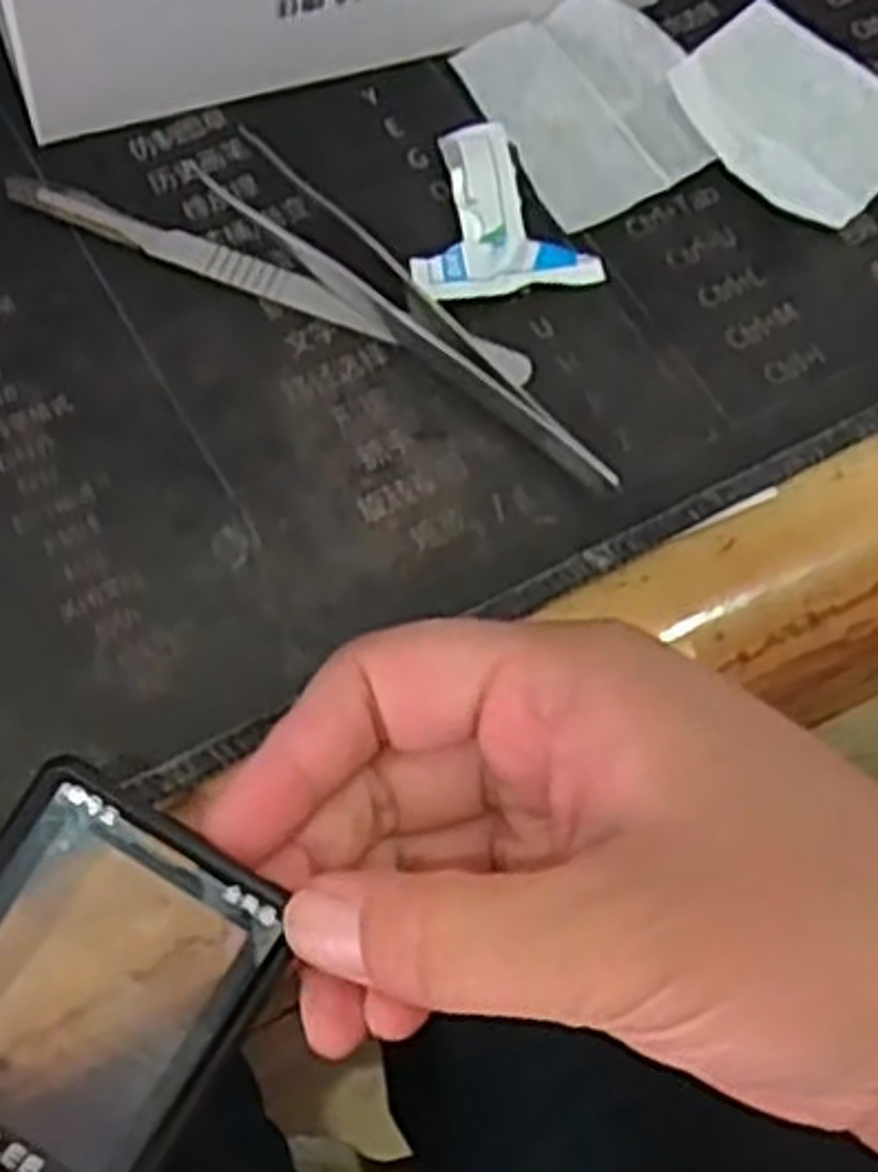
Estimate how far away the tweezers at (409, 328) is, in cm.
31.1
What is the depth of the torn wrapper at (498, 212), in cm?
32.4
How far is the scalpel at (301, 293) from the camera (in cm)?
31.6
